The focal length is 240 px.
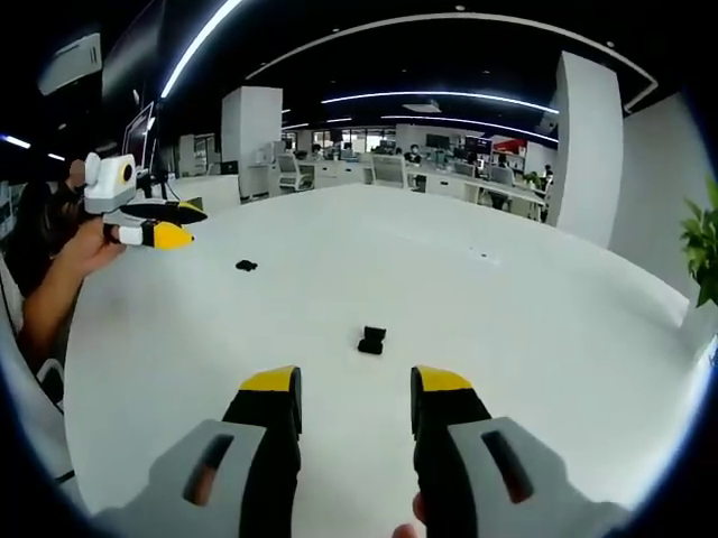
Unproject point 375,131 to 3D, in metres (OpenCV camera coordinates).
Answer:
(0.401, -3.138, 4.763)

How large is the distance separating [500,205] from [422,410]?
11.658 ft

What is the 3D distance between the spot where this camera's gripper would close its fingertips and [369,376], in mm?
50

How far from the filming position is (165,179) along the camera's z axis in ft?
3.789

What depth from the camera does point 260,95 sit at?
3.557m

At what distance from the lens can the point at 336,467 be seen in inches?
4.02

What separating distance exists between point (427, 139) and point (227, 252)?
5.185 m

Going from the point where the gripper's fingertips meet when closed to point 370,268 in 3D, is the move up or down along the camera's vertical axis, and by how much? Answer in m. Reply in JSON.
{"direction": "up", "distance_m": 0.056}

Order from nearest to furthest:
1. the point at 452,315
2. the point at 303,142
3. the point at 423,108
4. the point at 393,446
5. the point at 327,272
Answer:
the point at 393,446 → the point at 452,315 → the point at 327,272 → the point at 423,108 → the point at 303,142

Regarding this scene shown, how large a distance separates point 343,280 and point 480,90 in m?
4.886

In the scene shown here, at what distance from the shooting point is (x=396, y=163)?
7.461ft

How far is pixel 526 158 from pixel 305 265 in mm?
5472

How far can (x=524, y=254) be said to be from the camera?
42.1cm

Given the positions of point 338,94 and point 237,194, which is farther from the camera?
point 338,94

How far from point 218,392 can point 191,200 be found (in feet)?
6.821

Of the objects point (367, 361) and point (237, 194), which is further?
point (237, 194)

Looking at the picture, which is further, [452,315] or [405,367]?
[452,315]

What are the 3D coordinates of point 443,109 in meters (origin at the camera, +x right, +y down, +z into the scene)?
(1.866, -3.475, 4.054)

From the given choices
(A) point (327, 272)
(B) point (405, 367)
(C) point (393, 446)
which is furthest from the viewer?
(A) point (327, 272)

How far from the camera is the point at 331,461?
106mm

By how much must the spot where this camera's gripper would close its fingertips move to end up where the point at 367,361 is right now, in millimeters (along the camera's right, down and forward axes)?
(-3, 20, 55)

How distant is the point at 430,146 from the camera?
4433 mm

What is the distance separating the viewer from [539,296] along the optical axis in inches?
10.79

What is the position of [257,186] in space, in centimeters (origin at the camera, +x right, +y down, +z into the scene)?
(-199.1, -164.5, 423.1)

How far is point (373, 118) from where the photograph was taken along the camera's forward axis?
4.638 metres

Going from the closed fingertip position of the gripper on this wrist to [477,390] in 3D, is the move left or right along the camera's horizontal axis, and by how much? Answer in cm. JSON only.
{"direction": "right", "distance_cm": 8.3}

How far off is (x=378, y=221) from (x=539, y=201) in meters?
2.369
